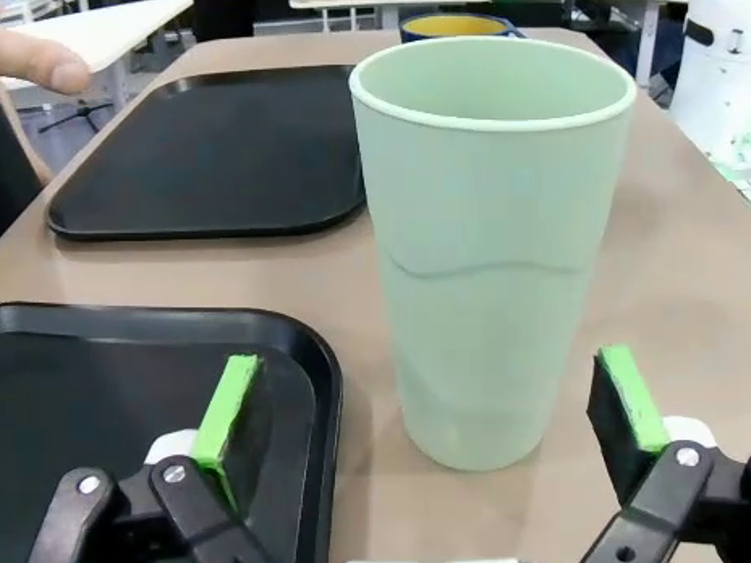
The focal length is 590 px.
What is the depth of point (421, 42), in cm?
20.7
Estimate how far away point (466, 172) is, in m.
0.146
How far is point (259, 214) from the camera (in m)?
0.399
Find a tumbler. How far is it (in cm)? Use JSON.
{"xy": [494, 245], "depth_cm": 15.9}
